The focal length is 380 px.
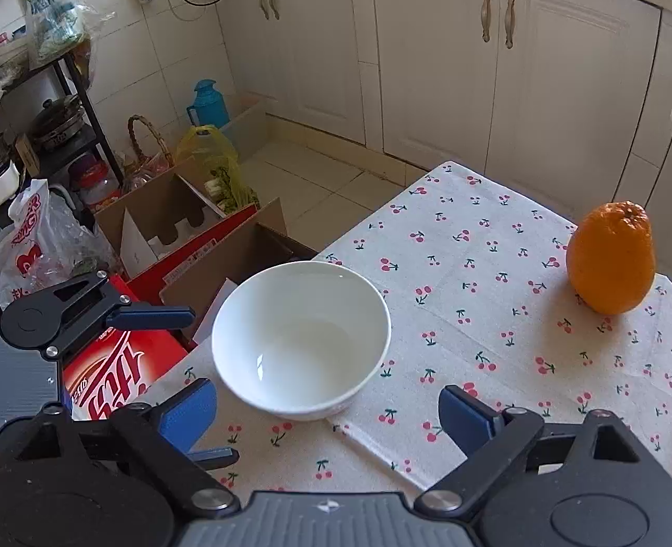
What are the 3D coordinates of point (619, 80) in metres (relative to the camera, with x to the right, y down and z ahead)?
(0.609, -0.426, 0.595)

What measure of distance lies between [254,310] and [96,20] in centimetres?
105.4

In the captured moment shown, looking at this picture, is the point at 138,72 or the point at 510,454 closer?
the point at 510,454

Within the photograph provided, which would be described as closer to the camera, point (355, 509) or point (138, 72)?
point (355, 509)

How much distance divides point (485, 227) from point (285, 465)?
0.889ft

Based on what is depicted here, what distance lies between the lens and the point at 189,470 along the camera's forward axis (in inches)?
2.48

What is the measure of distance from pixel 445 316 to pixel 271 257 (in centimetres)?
56.4

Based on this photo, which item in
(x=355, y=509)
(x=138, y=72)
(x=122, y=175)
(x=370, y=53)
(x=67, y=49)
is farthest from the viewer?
(x=138, y=72)

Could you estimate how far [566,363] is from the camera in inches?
9.87

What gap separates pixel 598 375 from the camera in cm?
23.9

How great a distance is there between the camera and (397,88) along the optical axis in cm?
107.8

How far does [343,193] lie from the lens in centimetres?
135.4

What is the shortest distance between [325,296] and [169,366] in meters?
0.278

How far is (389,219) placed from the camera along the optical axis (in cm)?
36.9

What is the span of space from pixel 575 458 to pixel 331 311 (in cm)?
21.8

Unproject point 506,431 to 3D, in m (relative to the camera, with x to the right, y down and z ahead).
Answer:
(0.041, 0.037, 0.080)

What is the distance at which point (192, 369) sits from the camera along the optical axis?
27.6 cm

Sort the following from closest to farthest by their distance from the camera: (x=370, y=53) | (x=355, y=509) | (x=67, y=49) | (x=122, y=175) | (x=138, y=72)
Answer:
1. (x=355, y=509)
2. (x=67, y=49)
3. (x=370, y=53)
4. (x=122, y=175)
5. (x=138, y=72)

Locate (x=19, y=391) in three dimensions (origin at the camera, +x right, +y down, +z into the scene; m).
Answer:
(-0.165, 0.058, 0.146)

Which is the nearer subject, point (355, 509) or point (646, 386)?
point (355, 509)

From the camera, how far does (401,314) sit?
29.4cm

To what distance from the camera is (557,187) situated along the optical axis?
0.893m

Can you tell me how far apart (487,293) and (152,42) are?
5.295 feet
